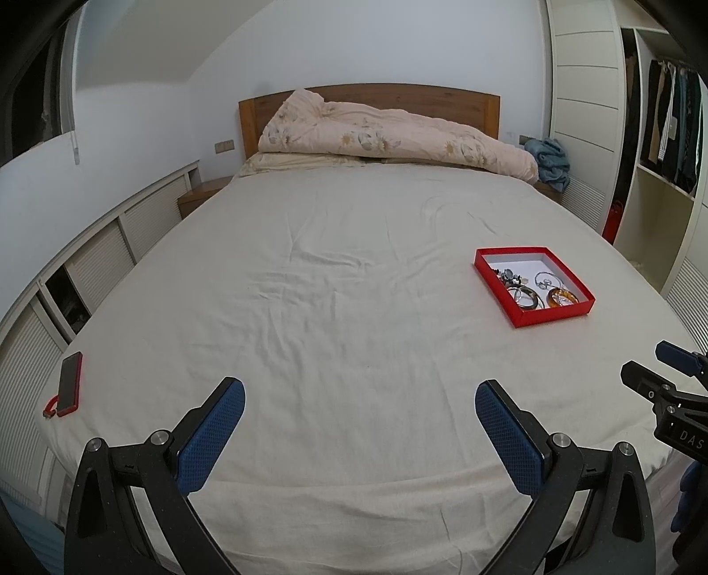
For the log: distance between the surface at 175,261 and the surface at 423,469 in mm? Number only. 789
Point to the red box. 555,315
Report the depth value at the surface at 344,75. Report lengths in mm. Number only. 1359
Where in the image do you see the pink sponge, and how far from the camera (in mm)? Pink sponge not found
